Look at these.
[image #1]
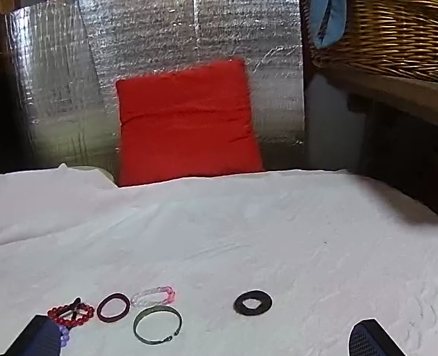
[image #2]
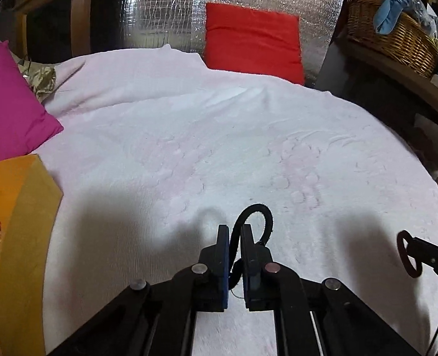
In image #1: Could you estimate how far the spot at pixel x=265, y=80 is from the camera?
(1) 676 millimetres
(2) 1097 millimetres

2

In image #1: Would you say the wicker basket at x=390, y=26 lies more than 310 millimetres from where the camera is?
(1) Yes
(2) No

1

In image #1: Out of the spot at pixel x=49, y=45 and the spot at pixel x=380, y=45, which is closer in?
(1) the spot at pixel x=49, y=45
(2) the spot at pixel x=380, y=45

2

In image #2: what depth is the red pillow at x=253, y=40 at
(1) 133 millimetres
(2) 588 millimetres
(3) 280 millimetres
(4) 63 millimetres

2

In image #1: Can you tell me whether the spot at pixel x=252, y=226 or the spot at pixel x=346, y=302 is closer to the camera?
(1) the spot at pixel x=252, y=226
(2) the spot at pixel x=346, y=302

2

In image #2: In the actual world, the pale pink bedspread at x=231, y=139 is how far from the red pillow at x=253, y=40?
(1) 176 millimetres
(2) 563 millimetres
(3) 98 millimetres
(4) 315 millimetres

2

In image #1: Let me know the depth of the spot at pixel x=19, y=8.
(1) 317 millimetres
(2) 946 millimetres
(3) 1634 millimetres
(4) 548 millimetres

2

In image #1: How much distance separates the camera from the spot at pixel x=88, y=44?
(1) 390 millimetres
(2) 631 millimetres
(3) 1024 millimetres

3

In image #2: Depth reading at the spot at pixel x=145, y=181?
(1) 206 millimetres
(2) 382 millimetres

1

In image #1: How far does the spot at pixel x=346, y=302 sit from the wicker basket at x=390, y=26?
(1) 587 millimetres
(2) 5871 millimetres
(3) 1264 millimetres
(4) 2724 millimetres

1

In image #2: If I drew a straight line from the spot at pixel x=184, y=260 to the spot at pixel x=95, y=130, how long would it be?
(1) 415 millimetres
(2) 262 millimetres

2

